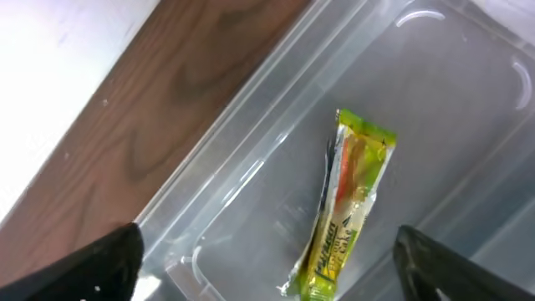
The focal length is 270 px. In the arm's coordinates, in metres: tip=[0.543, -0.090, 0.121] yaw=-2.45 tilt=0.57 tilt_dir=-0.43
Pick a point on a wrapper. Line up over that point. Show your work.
Wrapper: pixel (363, 143)
Where the gripper would land: (307, 205)
Offset right in the image ~ 0.040 m
Offset up in the image ~ 0.046 m
Image right, in the arm's axes = (cos(yaw), sin(yaw)) = (cos(-2.45), sin(-2.45)) = (-0.770, -0.638)
Image up, in the arm's axes = (-sin(yaw), cos(yaw)) = (0.638, -0.770)
Move = offset right * image right + offset up * image up = 0.040 * (-0.770, -0.638) + 0.046 * (0.638, -0.770) = (-0.001, -0.061) m
Target = tip + move = (0.543, -0.090) + (-0.001, -0.061) = (0.542, -0.151) m
Distance to move = sqrt((-0.001)**2 + (-0.061)**2) = 0.061 m
Lined up already (within 0.02 m)? 0.061 >= 0.02, so no
